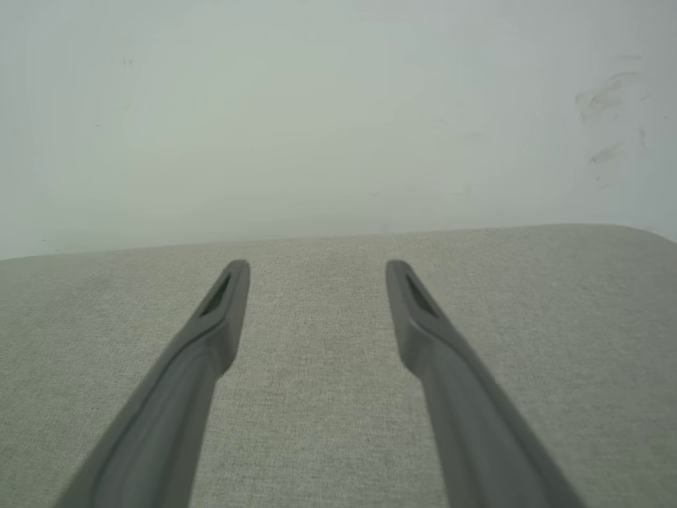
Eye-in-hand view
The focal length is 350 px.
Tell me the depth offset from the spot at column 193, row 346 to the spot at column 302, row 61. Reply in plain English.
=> Along the optical axis, the spot at column 302, row 61 is offset behind the spot at column 193, row 346 by 44.0 centimetres.
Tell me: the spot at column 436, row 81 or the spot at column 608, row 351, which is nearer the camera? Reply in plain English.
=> For the spot at column 436, row 81 versus the spot at column 608, row 351, closer to the camera is the spot at column 608, row 351.
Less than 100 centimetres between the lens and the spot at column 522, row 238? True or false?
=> true
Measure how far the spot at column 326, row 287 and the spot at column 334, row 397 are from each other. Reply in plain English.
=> A string stretched from the spot at column 326, row 287 to the spot at column 334, row 397 would measure 12.9 centimetres.
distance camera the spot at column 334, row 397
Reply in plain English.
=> The spot at column 334, row 397 lies at roughly 24.4 centimetres from the camera.
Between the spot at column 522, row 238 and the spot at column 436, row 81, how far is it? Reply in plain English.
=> The spot at column 436, row 81 and the spot at column 522, row 238 sit about 27.1 centimetres from each other.
